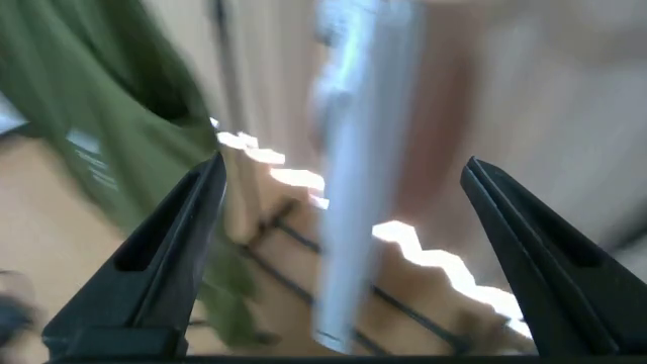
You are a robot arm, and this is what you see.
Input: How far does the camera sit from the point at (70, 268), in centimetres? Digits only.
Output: 114.2
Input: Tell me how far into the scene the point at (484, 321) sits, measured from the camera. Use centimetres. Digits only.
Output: 95.6
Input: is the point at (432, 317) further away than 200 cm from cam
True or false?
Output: False
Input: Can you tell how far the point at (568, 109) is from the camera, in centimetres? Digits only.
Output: 54.2
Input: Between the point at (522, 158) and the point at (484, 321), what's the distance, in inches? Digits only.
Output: 21.6
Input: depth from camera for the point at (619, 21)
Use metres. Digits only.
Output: 0.432
